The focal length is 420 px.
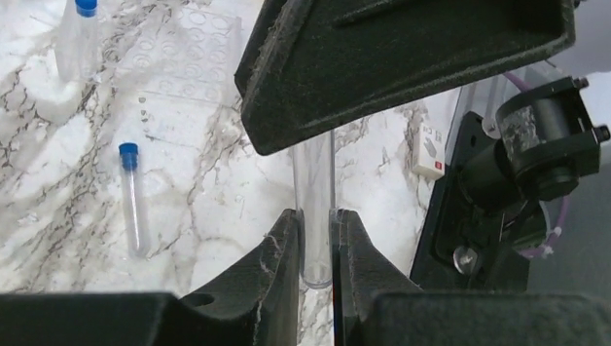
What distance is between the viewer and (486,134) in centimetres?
47.9

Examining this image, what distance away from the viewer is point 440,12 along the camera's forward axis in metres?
0.10

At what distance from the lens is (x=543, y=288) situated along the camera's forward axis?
41.6 centimetres

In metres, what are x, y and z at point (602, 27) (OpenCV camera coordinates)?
(0.411, -0.201, 0.542)

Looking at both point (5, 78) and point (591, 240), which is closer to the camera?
point (5, 78)

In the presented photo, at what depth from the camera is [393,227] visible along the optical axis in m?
0.39

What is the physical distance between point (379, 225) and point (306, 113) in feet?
0.96

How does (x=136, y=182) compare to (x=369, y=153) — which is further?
(x=369, y=153)

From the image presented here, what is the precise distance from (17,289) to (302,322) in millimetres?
186

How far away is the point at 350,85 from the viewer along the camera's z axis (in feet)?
0.34

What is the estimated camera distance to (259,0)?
45.1 cm

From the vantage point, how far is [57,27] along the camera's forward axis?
35.8cm

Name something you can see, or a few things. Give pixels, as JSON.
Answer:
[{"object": "clear blue-capped tube", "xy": [315, 177]}]

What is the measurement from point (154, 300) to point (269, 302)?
3.9 cm

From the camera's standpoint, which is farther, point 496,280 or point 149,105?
point 496,280

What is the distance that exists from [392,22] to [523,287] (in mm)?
399

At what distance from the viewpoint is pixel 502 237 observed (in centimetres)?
41.9

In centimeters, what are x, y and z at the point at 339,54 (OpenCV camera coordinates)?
(0.8, -2.9, 10.1)
